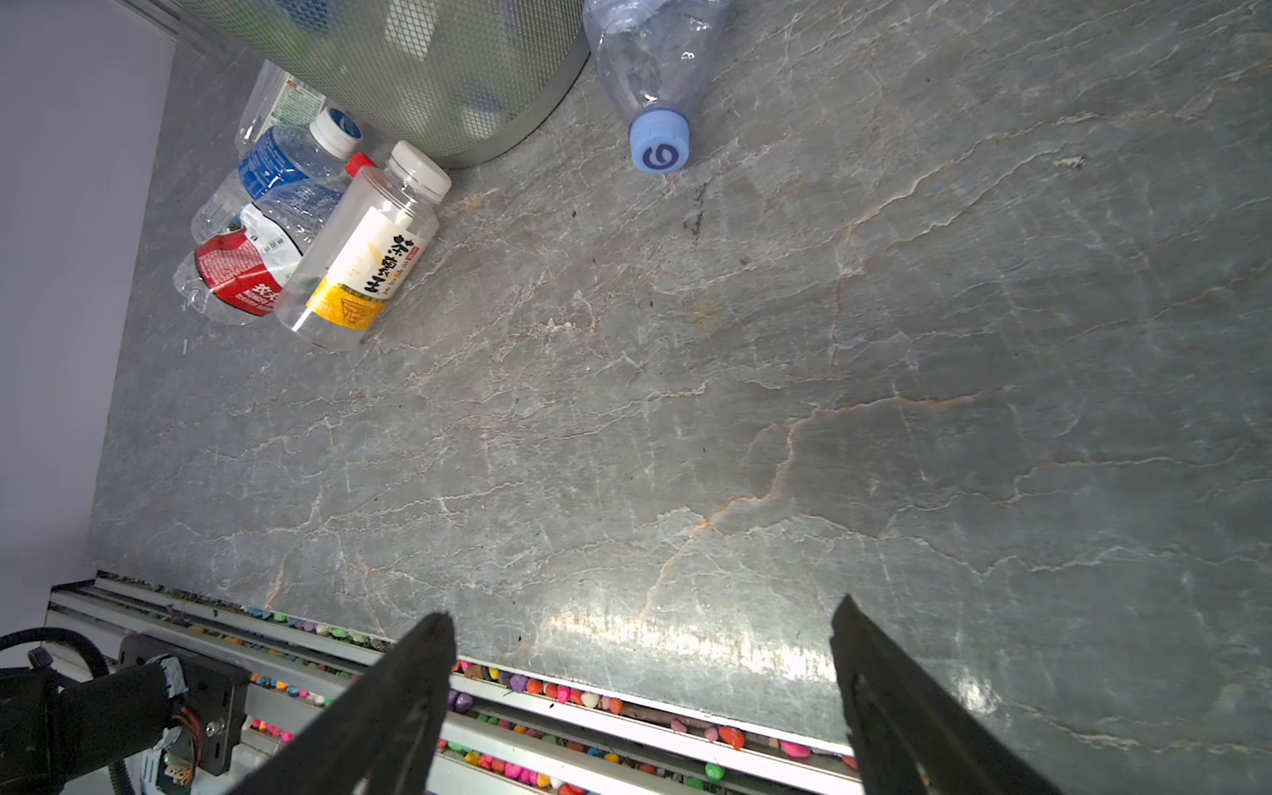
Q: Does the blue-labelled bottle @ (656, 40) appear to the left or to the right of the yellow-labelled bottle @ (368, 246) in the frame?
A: right
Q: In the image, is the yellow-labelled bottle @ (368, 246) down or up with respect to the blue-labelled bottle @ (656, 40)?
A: down
